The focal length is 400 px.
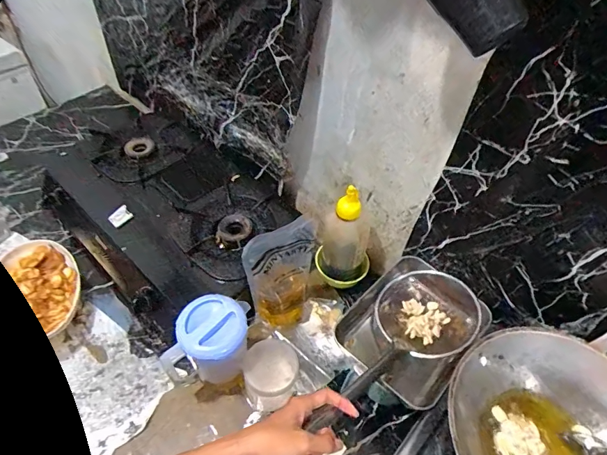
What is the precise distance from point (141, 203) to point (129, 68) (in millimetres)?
442

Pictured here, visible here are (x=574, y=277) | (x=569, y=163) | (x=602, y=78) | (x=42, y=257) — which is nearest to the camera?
(x=602, y=78)

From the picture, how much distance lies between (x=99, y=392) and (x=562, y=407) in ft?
2.381

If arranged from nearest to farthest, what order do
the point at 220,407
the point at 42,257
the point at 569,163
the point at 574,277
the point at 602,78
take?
1. the point at 602,78
2. the point at 569,163
3. the point at 574,277
4. the point at 220,407
5. the point at 42,257

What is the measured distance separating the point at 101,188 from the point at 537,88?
81.3cm

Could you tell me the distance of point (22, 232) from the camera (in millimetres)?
864

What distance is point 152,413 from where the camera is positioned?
653mm

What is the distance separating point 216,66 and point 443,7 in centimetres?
54.1

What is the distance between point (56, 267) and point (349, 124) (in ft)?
2.038

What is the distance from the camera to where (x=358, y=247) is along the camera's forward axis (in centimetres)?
73.4

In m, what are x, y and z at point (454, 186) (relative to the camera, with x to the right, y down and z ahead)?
(0.236, -0.064, 0.621)

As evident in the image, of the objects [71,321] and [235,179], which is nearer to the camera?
[71,321]

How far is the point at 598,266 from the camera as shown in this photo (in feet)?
1.765

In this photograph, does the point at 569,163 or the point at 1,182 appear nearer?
the point at 569,163

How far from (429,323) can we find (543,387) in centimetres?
18.5

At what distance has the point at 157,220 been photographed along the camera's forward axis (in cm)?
78.3

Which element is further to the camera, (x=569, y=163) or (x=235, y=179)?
(x=235, y=179)

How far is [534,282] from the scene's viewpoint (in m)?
0.616

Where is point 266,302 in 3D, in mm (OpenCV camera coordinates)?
(-68, 137, 720)

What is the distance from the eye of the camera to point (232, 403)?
0.673 meters

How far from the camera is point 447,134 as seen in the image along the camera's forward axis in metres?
0.582

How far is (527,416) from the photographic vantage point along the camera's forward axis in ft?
1.845

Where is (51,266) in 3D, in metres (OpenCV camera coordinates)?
(-0.489, 0.076, 0.770)
